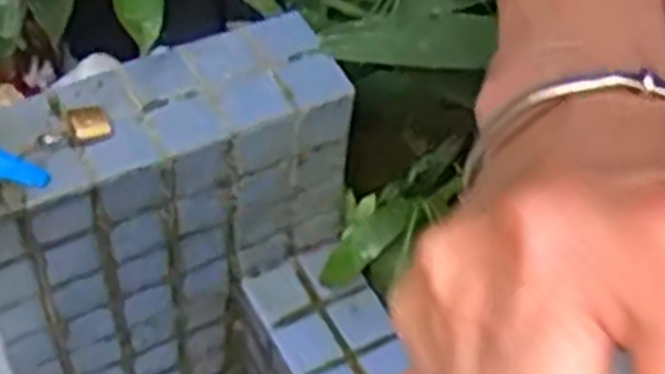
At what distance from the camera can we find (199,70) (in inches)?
28.47

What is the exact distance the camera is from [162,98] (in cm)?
70.1

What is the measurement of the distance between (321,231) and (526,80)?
603 mm

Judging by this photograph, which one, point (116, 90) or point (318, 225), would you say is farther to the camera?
point (318, 225)

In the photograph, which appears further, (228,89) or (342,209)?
(342,209)

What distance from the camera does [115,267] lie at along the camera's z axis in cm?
74.3

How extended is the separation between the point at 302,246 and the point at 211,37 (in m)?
0.207

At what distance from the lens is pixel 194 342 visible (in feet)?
2.944

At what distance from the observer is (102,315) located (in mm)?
786

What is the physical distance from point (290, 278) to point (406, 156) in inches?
6.43

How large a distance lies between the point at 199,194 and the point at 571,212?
22.17 inches

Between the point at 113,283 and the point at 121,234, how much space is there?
5.9 centimetres

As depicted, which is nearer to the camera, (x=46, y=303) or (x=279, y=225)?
(x=46, y=303)

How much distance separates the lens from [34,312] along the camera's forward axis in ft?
2.411

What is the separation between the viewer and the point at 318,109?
72.1cm

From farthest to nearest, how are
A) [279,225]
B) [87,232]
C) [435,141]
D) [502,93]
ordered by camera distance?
[435,141] → [279,225] → [87,232] → [502,93]

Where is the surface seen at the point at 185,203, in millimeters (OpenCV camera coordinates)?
(-107, 12, 728)

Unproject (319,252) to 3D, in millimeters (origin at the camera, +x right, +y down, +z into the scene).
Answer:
(-11, 55, 845)

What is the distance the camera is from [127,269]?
0.754 meters

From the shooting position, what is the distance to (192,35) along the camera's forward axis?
2.469 feet

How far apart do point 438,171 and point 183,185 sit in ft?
0.987

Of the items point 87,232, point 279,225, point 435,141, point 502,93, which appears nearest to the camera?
point 502,93

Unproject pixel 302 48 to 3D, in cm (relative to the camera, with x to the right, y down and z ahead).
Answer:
(-2.2, -10.3, 74.8)
